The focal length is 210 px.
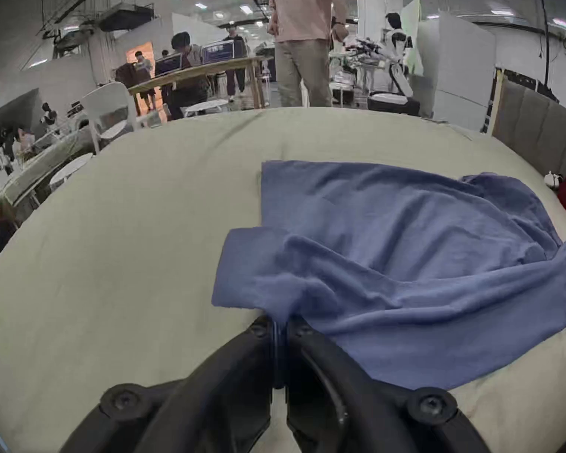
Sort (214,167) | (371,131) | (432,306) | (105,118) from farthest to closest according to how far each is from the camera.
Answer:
1. (105,118)
2. (371,131)
3. (214,167)
4. (432,306)

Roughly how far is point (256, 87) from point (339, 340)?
6.041 ft

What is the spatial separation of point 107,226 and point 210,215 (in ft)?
0.648

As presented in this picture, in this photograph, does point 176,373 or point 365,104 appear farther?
point 365,104

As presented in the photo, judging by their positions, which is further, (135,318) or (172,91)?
(172,91)

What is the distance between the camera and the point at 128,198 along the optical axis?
334 millimetres

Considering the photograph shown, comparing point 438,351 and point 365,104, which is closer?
point 438,351

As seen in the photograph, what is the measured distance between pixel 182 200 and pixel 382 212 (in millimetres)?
292

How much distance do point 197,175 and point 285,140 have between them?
220mm

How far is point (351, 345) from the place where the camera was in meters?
0.137

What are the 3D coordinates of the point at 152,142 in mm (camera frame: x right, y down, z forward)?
(-443, -288, 597)

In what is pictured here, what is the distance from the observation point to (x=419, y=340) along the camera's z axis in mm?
132

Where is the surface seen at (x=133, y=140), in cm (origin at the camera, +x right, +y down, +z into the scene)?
(-61.9, -36.0, 68.8)

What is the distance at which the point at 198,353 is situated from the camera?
145 mm

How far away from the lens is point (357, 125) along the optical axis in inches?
22.22

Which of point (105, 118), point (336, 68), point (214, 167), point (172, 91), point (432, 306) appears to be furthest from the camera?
point (336, 68)

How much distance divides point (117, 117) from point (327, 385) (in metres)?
1.849

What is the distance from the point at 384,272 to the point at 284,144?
1.177ft

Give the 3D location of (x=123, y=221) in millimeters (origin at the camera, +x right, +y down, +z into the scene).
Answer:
(-258, -9, 281)

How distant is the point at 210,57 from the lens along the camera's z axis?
138.3 centimetres

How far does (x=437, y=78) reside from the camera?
74.45 inches

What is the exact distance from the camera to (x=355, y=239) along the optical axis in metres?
0.229

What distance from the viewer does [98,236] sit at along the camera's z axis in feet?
0.842
